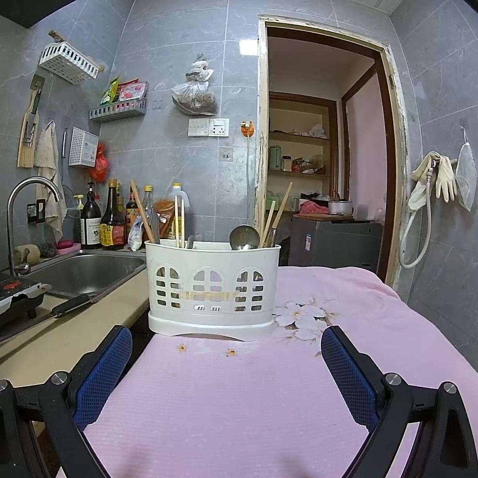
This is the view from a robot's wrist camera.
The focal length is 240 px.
Operator: The white plastic utensil holder at pixel (215, 289): how wide?
Robot: around 0.175 metres
Operator: I want to know how far the doorway at pixel (322, 168) is from the camera.
Robot: around 2.079 metres
Operator: Of the two, the pink cloth at pixel (206, 420) and the metal utensil at pixel (243, 238), which one is farther back?
Robot: the metal utensil
Operator: What distance separates the pink cloth at pixel (206, 420) from the doorway at pixel (322, 168)?
Robot: around 2.390 metres
Operator: Find the distance between the white plastic utensil holder at pixel (215, 289) and the camera.
Robot: around 0.301 metres
